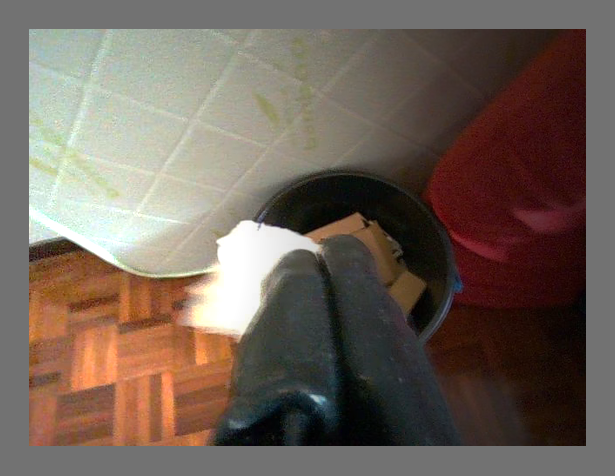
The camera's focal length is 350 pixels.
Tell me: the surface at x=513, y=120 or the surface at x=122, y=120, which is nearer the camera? The surface at x=513, y=120, I think.
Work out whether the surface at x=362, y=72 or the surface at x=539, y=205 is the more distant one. The surface at x=362, y=72 lies farther out.
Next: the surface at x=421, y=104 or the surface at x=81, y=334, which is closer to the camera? The surface at x=421, y=104, I think.
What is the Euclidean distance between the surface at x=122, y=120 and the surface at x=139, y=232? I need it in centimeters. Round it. They're about 27cm apart.
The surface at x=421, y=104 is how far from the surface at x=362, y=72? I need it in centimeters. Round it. I get 12cm.
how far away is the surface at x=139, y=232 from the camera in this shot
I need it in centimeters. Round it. Roughly 62cm from the viewpoint.
